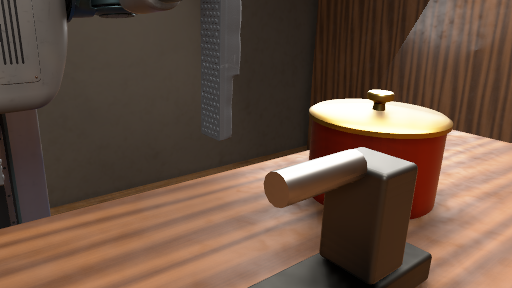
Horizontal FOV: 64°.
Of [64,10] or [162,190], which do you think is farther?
[64,10]

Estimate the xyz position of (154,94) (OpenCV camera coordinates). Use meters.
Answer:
(-0.603, -0.294, 2.443)

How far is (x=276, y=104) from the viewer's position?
122.27 inches

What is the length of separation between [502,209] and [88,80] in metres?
2.073

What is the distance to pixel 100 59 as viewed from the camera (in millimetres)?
2191

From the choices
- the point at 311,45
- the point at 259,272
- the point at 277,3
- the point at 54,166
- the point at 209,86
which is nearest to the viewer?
the point at 209,86

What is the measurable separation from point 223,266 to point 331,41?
8.944 ft

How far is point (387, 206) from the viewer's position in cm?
32.2

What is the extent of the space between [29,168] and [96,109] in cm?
148.0

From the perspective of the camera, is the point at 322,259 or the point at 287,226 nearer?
the point at 322,259

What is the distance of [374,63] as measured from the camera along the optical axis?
2696 mm

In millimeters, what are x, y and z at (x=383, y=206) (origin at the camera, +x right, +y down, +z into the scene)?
(99, 49, 319)

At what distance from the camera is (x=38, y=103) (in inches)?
25.69

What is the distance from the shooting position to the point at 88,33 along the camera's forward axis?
6.951 ft

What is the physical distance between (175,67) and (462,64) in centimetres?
164.1

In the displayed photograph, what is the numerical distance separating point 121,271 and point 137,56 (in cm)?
208.5

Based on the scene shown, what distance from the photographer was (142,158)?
2.501 m

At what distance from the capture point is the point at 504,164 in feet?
2.426

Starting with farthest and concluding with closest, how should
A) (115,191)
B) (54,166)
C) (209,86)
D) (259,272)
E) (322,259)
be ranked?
(115,191), (54,166), (259,272), (322,259), (209,86)

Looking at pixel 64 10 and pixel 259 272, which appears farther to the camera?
pixel 64 10

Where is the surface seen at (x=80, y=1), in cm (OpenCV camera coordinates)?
(-28.2, -22.9, 66.1)

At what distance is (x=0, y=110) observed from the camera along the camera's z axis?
0.619m

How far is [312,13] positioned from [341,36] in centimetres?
37.7
